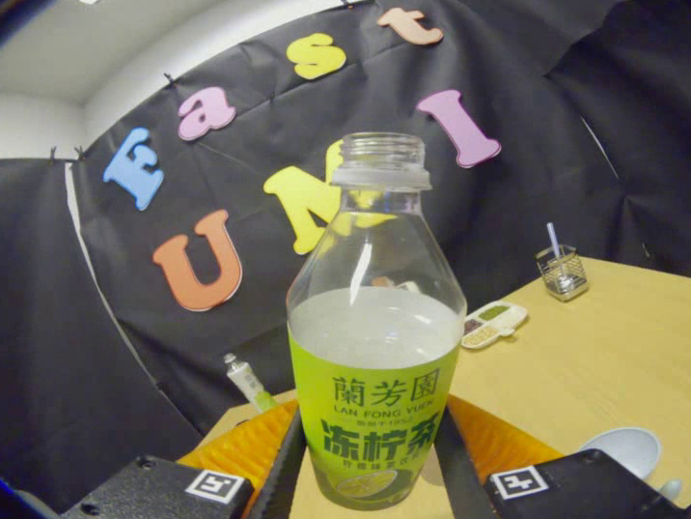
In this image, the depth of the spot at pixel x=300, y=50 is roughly 839 mm.
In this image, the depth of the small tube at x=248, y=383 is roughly 603 mm.
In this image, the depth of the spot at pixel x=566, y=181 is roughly 748 mm.
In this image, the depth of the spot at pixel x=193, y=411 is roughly 842 mm.
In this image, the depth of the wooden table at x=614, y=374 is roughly 247 mm.
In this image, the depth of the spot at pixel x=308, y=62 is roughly 842 mm.
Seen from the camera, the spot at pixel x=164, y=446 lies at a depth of 665 mm.
